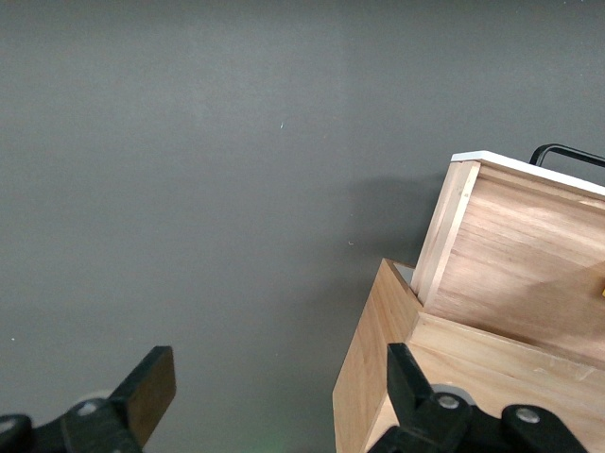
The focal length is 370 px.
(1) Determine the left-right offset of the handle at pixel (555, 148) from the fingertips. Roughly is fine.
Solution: 28 centimeters right
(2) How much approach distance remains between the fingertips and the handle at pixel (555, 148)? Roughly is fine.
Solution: 25 centimeters
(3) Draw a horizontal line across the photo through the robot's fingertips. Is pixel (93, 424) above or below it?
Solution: below
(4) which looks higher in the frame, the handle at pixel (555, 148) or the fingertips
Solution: the handle at pixel (555, 148)
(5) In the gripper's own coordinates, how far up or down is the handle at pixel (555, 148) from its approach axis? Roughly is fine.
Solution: 13 centimeters up
